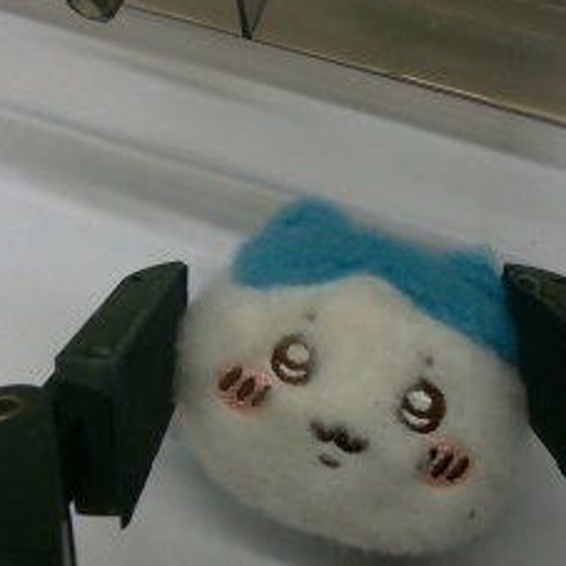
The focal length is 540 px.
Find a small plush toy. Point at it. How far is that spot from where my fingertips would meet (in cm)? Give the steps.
Where the fingertips would meet: at (338, 307), depth ~ 11.2 cm
Small plush toy: at (350, 390), depth ~ 7.0 cm
Forward = object depth - fingertip depth = 7.0 - 11.2 = -4.2 cm
Right of the fingertips ~ -0.2 cm
Down from the fingertips ~ 0.8 cm
Distance = sqrt(forward**2 + right**2 + down**2) = sqrt((-4.2)**2 + (-0.2)**2 + 0.8**2) = 4.3 cm
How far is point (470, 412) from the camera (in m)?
0.072
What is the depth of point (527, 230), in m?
0.127
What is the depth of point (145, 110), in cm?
13.7
